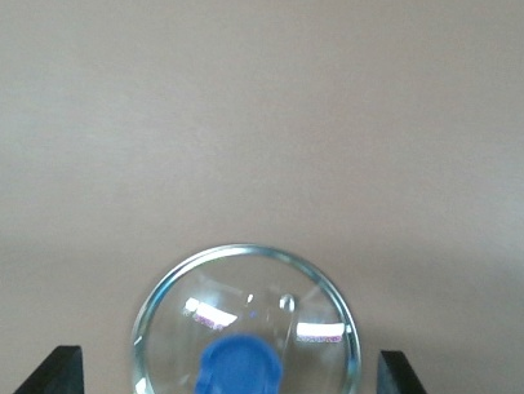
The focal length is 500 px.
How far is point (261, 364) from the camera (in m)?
0.328
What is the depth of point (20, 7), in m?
0.397
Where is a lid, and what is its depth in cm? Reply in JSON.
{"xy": [245, 358], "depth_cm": 32.9}
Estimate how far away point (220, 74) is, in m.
0.389
